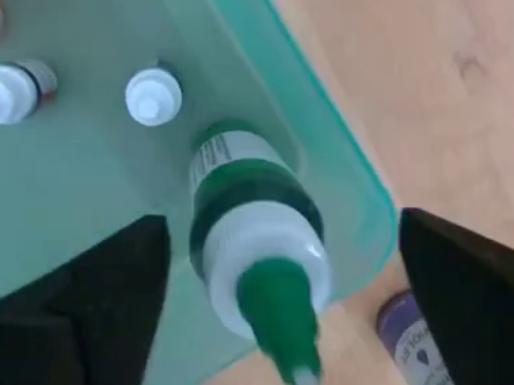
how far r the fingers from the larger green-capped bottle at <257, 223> 2.0 cm
